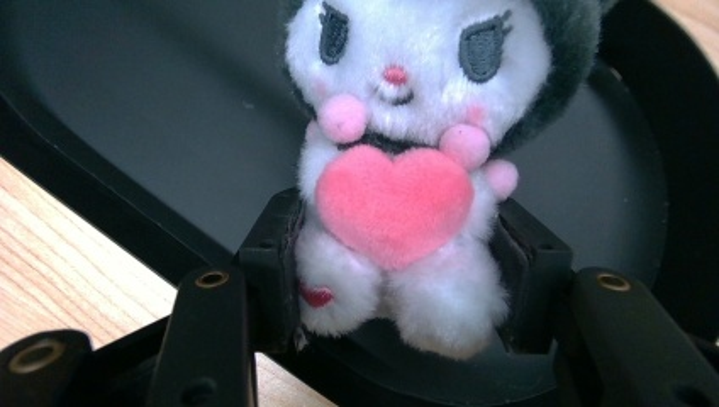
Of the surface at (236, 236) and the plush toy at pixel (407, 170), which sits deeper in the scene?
Given the surface at (236, 236) and the plush toy at pixel (407, 170), the farther one from the lens is the surface at (236, 236).

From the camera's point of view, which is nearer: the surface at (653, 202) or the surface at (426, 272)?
Between the surface at (653, 202) and the surface at (426, 272), the one closer to the camera is the surface at (426, 272).

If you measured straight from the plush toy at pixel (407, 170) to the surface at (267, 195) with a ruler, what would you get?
Between the plush toy at pixel (407, 170) and the surface at (267, 195), the distance is 83 millimeters.

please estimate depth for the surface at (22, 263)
The surface at (22, 263) lies at roughly 138 millimeters from the camera.

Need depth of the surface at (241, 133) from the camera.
The distance from the camera to the surface at (241, 133) is 139 millimeters.

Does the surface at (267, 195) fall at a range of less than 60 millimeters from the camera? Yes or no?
No

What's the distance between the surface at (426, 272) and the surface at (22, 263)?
As the crow flies, the surface at (426, 272) to the surface at (22, 263) is 155 millimeters.

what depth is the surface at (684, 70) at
The surface at (684, 70) appears at a camera distance of 118 millimeters.

